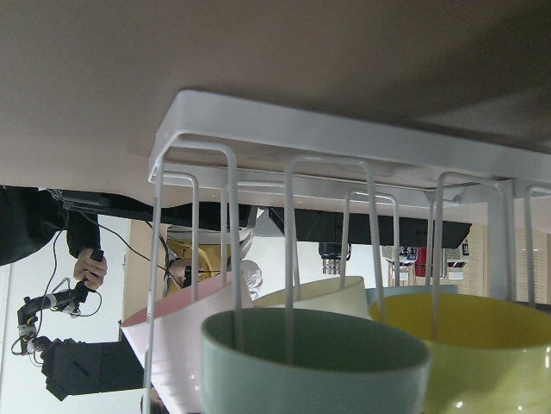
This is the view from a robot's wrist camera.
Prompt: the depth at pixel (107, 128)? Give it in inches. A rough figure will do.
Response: Looks like 7 in.

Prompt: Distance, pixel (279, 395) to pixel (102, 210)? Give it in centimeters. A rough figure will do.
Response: About 45 cm.

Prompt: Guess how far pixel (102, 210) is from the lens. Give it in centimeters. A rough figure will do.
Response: 49 cm or so.

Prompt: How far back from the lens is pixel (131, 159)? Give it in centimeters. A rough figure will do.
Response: 26 cm from the camera.

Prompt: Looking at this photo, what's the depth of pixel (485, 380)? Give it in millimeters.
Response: 136 mm from the camera.

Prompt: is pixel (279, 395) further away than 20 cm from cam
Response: no

